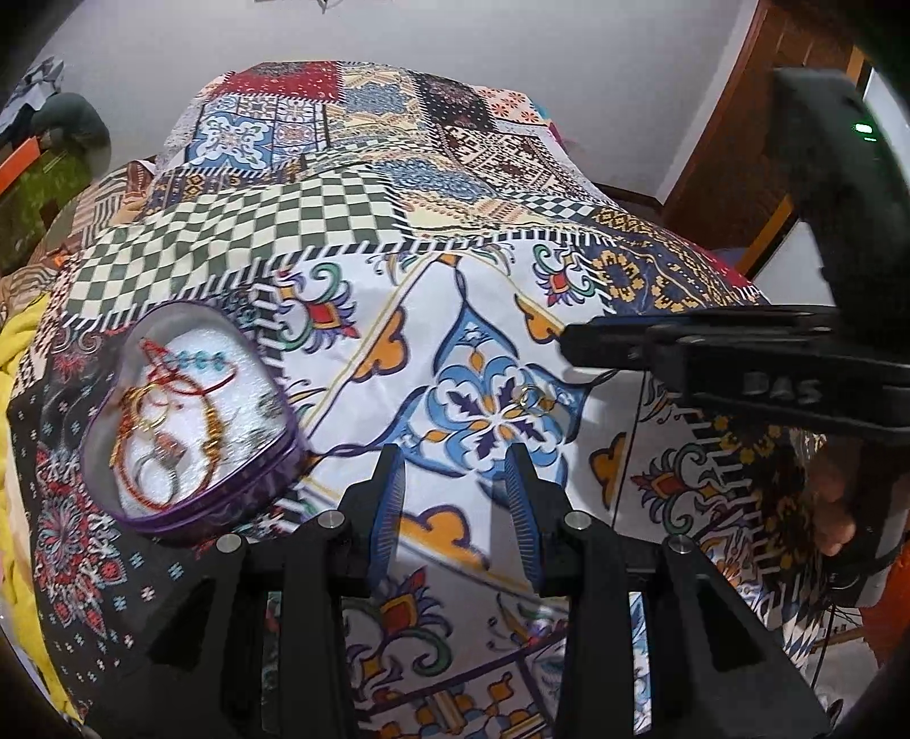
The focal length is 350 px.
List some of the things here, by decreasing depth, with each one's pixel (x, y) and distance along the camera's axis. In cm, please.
- patchwork bedspread: [407, 254]; 17.9 cm
- silver ring: [521, 394]; 17.4 cm
- purple heart-shaped box: [232, 498]; 9.5 cm

